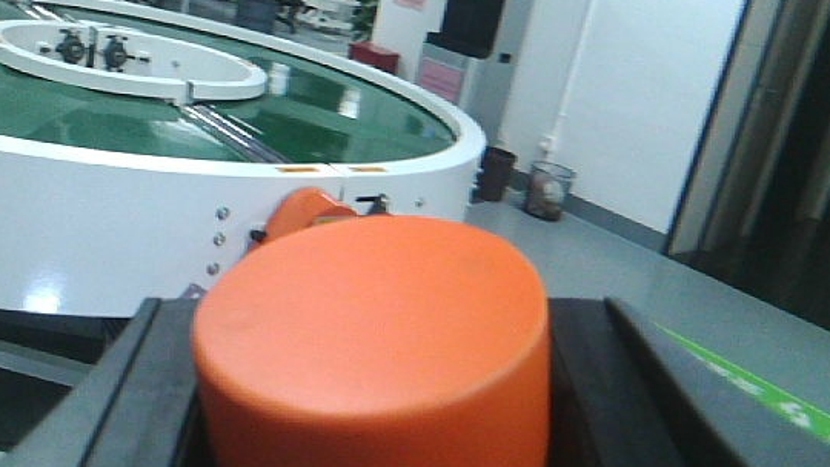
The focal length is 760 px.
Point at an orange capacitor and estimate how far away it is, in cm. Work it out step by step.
Location: (374, 351)
Opposite edges: (200, 380), (547, 380)
Size in pixels = 547 - 200 = 347 px
True size ~ 3.8 cm
Distance = focal length * true size / size in pixels = 760 * 3.8 / 347 = 8.3 cm
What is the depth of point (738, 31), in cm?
369.4
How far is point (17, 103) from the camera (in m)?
1.33
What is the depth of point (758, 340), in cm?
315.8
